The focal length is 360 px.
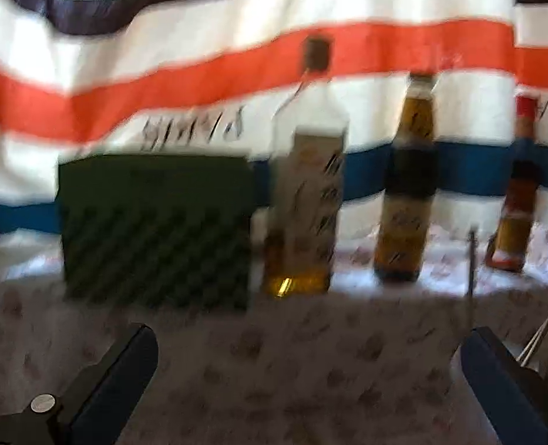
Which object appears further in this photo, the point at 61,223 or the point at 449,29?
the point at 449,29

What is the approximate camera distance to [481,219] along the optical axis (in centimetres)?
35.7

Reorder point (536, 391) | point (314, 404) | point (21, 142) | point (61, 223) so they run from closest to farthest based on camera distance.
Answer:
1. point (536, 391)
2. point (61, 223)
3. point (21, 142)
4. point (314, 404)

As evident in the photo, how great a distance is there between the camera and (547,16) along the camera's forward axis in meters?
0.335

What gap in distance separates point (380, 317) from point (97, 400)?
13.25 inches

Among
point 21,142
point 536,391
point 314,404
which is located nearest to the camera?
point 536,391

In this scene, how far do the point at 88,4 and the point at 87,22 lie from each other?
0.025 meters

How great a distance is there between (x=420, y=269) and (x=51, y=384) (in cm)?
46.0

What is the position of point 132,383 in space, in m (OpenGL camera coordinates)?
(-0.040, -0.045, -0.089)

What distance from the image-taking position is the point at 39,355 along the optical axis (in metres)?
0.319

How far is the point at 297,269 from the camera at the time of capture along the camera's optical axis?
0.355 meters

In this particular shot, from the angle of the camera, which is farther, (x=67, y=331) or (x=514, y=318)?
(x=514, y=318)

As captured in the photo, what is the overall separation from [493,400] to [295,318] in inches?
11.11

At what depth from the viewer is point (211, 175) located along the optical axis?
28.5cm

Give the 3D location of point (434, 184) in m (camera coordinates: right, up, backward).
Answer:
(0.183, 0.044, -0.384)

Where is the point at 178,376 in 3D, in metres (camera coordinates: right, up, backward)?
(-0.101, -0.158, -0.341)

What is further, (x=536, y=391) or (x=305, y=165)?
(x=305, y=165)

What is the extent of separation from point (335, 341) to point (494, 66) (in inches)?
13.65

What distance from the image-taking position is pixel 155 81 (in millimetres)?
346

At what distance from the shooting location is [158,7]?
0.295m

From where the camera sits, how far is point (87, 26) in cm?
33.8

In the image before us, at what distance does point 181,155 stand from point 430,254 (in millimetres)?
369

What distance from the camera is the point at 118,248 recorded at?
0.951ft
